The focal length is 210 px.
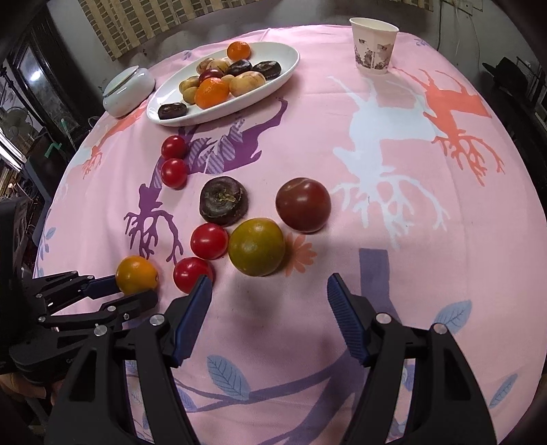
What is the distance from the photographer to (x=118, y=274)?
0.15 meters

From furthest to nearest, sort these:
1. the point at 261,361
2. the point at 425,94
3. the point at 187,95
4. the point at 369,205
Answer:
the point at 187,95 → the point at 425,94 → the point at 369,205 → the point at 261,361

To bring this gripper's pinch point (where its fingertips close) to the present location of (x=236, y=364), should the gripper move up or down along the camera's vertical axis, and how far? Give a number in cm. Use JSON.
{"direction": "down", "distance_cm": 6.8}

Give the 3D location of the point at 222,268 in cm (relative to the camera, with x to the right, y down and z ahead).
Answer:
(-3.9, 3.6, 16.3)

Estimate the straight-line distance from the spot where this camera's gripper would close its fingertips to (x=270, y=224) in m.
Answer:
0.04

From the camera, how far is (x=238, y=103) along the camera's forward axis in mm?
207

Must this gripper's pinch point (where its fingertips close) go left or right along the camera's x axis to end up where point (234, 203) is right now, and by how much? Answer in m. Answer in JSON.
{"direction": "left", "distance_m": 0.030}

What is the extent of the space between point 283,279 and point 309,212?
0.05 m

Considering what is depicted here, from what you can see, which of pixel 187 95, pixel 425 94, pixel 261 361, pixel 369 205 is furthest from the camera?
pixel 187 95

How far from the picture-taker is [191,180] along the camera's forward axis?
0.21 meters

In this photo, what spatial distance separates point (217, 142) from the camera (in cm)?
22.5

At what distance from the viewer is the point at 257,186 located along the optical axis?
0.19 meters

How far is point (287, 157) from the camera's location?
19.3 centimetres

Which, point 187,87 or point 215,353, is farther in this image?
point 187,87

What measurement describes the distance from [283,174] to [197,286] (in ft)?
0.41

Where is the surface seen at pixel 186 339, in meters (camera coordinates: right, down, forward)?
(-0.035, 0.048, 0.073)

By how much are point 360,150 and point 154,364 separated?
212 millimetres

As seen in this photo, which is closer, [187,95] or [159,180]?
[159,180]

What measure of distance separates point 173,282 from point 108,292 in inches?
2.83

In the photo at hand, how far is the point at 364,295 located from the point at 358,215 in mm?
63

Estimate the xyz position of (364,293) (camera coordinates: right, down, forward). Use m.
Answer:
(0.067, 0.050, 0.133)

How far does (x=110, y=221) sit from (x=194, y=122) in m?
0.17

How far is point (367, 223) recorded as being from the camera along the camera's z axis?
15.2 cm

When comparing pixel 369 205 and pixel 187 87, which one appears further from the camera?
pixel 187 87

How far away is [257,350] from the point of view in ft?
0.44

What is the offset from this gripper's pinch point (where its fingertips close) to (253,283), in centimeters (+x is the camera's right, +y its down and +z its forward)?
(-1.4, 0.9, 2.4)

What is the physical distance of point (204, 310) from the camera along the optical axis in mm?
103
